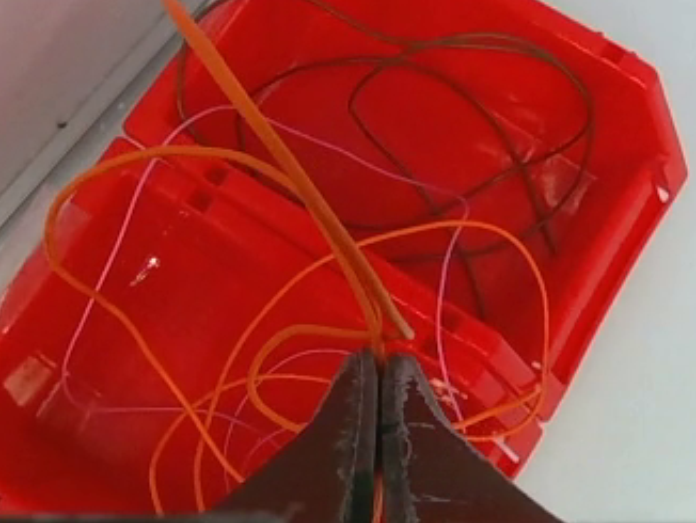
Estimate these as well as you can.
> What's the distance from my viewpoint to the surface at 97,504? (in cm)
Approximately 28.5 centimeters
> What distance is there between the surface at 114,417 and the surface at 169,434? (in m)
Approximately 0.022 meters
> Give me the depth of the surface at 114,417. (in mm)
Approximately 326 millimeters
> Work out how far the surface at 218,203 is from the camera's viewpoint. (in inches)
Approximately 10.6 inches
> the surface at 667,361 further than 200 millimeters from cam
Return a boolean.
True
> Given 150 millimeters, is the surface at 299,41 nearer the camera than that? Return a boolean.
False
